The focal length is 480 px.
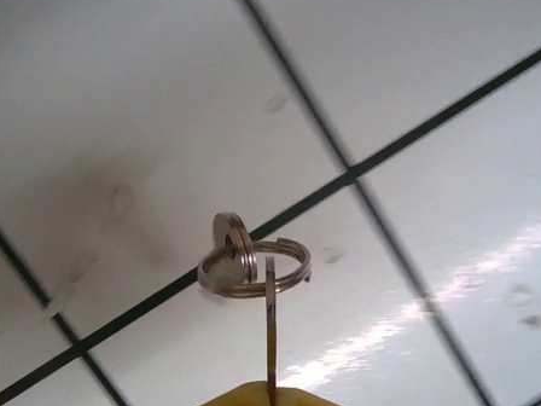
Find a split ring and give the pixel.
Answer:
(250,268)

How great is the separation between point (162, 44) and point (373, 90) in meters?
0.063

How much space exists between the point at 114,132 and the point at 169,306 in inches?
2.15

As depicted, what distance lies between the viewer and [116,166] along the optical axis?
0.462 ft

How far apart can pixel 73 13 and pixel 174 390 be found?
0.381 ft

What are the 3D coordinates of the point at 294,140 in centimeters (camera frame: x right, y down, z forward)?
(0.7, -1.8, 14.4)

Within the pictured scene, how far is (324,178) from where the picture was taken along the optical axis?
0.146 meters

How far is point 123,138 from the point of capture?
5.53 inches

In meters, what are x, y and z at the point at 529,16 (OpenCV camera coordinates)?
(0.077, -0.055, 0.146)

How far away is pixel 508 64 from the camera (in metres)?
0.147

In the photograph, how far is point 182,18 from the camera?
0.139 metres

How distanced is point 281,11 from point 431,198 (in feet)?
0.234

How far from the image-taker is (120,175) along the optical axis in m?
0.141

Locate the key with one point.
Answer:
(272,329)

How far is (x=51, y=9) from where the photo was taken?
0.137m

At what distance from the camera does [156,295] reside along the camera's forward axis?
145mm
